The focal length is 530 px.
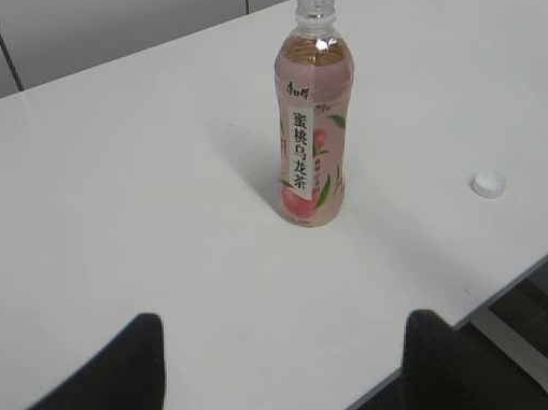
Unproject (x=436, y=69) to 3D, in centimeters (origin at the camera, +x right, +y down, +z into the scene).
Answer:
(21.1, -17.7, 69.0)

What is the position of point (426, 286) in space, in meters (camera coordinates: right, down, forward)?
(0.127, 0.068, 0.445)

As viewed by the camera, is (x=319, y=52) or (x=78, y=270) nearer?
(x=319, y=52)

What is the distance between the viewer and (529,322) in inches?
45.55

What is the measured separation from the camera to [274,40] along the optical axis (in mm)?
747

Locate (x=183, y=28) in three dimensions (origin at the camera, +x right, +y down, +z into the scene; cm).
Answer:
(-14.7, -28.6, 85.5)

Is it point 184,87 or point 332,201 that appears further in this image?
point 184,87

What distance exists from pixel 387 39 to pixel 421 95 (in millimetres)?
143

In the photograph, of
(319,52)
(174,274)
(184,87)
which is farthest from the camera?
(184,87)

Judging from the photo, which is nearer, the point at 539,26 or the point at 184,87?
the point at 184,87

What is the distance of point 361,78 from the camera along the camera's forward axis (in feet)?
2.215

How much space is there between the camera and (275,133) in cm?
59.4

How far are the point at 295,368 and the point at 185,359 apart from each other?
82mm

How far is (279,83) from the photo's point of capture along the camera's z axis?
1.332ft

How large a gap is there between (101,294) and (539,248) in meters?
0.381

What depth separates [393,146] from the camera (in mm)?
578

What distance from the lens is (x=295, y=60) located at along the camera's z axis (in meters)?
0.386

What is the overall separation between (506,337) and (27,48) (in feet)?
3.410

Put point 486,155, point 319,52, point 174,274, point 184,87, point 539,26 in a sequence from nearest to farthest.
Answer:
point 319,52 < point 174,274 < point 486,155 < point 184,87 < point 539,26

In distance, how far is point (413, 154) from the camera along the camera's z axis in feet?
1.861

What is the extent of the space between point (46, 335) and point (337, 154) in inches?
10.71

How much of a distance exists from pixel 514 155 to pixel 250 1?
0.537m

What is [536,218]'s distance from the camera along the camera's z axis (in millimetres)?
499
